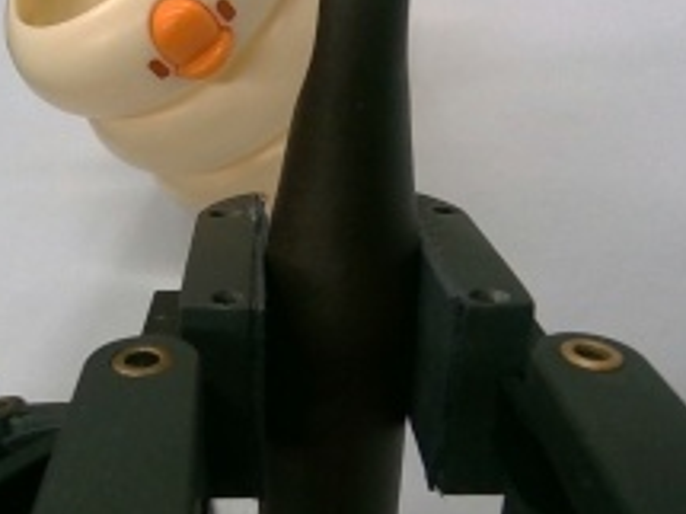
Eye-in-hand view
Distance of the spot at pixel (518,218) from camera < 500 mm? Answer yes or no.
Yes
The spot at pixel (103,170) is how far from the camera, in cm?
31.6 cm
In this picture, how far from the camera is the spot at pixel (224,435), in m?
0.079 m
